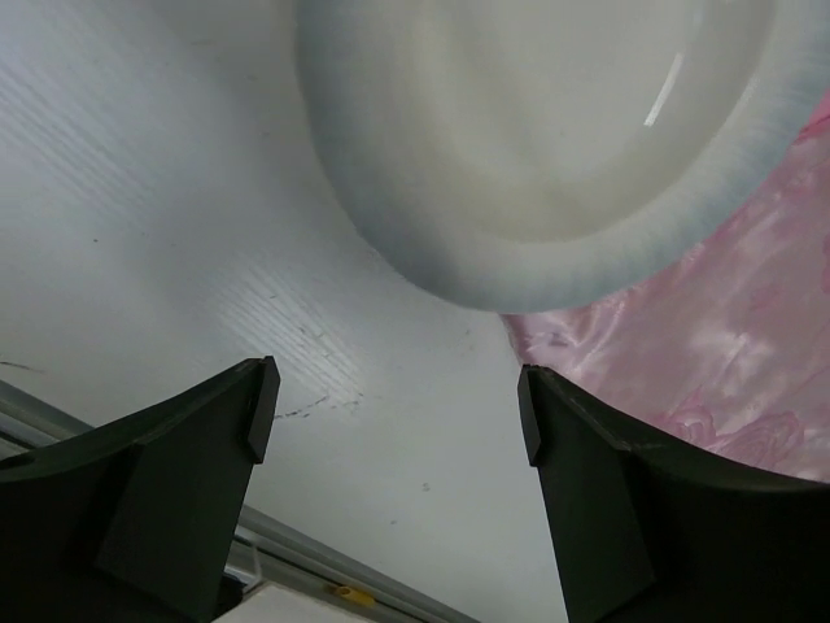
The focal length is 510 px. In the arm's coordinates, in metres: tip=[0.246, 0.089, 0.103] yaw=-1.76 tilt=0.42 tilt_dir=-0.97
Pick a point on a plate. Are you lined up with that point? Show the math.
Plate: pixel (532, 155)
Going straight down, the gripper lands at: (338, 238)
Offset right in the picture ≈ 0.088 m
Offset up in the picture ≈ 0.031 m
Picture right, in the arm's axes = (cos(yaw), sin(yaw)) = (cos(-1.76), sin(-1.76)) = (-0.188, -0.982)
Picture up, in the arm's axes = (-sin(yaw), cos(yaw)) = (0.982, -0.188)
Move = offset right * picture right + offset up * picture up = 0.088 * (-0.188, -0.982) + 0.031 * (0.982, -0.188) = (0.014, -0.092) m
New position = tip + move = (0.246, 0.089) + (0.014, -0.092) = (0.260, -0.003) m
Distance to move = sqrt(0.014^2 + (-0.092)^2) = 0.093 m
Lined up (within 0.02 m)? 0.093 >= 0.02, so no
